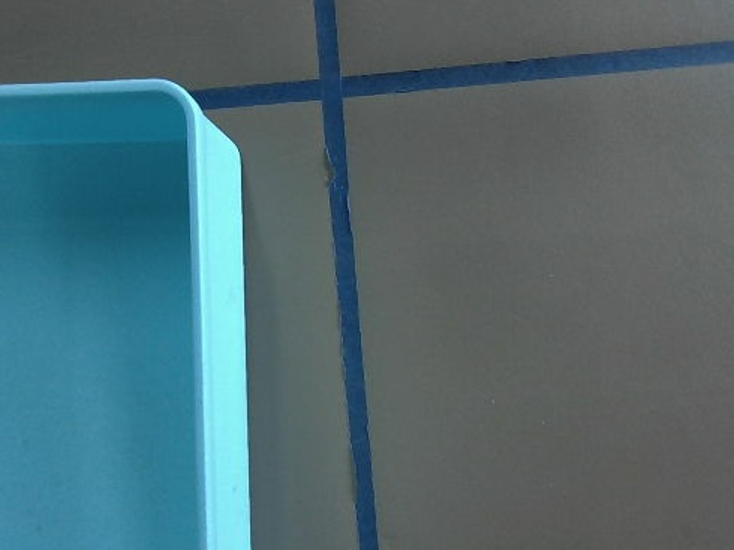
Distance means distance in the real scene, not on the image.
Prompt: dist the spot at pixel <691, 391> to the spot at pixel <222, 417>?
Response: 22.8 cm

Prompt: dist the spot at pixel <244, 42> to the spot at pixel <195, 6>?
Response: 3.0 cm

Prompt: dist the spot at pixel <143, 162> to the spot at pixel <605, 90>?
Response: 23.2 cm

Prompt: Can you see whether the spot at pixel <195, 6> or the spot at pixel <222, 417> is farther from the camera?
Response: the spot at pixel <195, 6>

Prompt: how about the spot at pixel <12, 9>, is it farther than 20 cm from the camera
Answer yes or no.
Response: yes

